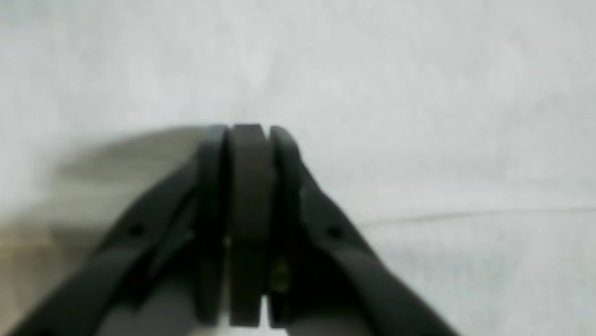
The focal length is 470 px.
Question: Are the camera and the point at (x=395, y=18) less than 3 inches apart?
Answer: No.

Question: Estimate the distance from the camera to the point at (x=171, y=101). (in inches) Use a full sentence.
Answer: In this image, the depth of the point at (x=171, y=101) is roughly 5.0 inches.

Question: depth of the point at (x=570, y=277)
(in inches) Use a full sentence.
Answer: The camera sees the point at (x=570, y=277) at a depth of 6.1 inches.

Question: Tell me which of the flat cloth at (x=366, y=48) and the point at (x=268, y=271) is more distant from the lens. Use a full sentence.
Answer: Looking at the flat cloth at (x=366, y=48) and the point at (x=268, y=271), the one further back is the flat cloth at (x=366, y=48).

Question: By how much does the camera's distance to the point at (x=489, y=330) exceed its distance to the point at (x=177, y=115) in inches? Use a full sentence.
Answer: The distance from the camera to the point at (x=489, y=330) exceeds that to the point at (x=177, y=115) by 0.9 inches.

Question: What's the camera depth reading for the point at (x=115, y=23) in inches? Use a full sentence.
Answer: The point at (x=115, y=23) has a depth from the camera of 4.9 inches.

Question: Any idea how far the point at (x=489, y=330) is from the flat cloth at (x=366, y=48) in inches? Use a full sentence.
Answer: distance from the point at (x=489, y=330) to the flat cloth at (x=366, y=48) is roughly 3.7 inches

Question: If you measured straight from the point at (x=570, y=277) to the point at (x=171, y=101) with a ruler, what would you get in inches? Use a full sentence.
Answer: The distance of the point at (x=570, y=277) from the point at (x=171, y=101) is about 5.3 inches.

